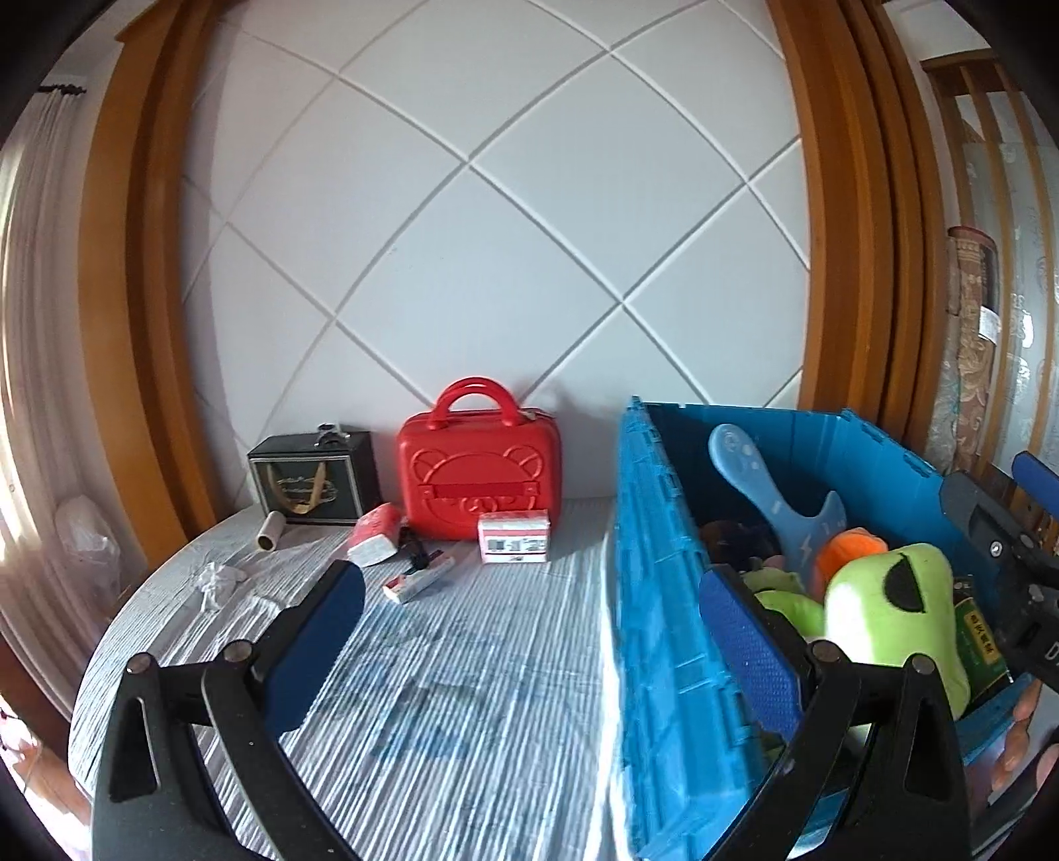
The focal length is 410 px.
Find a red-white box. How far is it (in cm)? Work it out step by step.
Location: (515, 538)
Edges: (478, 537), (550, 537)
Size in pixels = 550 - 478 = 72 px
True size: about 11.5 cm
Depth = focal length * true size / size in pixels = 410 * 11.5 / 72 = 65.5 cm
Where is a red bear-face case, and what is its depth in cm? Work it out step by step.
Location: (479, 464)
Edges: (397, 473), (560, 441)
Size in pixels = sqrt((560 - 397)^2 + (473 - 441)^2) = 166 px
True size: about 27.8 cm
Depth = focal length * true size / size in pixels = 410 * 27.8 / 166 = 68.7 cm
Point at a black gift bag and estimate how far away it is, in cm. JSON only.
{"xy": [310, 480], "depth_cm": 72.2}
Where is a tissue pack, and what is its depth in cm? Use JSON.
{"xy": [376, 534], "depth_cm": 64.3}
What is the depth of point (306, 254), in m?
0.661
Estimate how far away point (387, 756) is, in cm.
33.4
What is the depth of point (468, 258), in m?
0.684
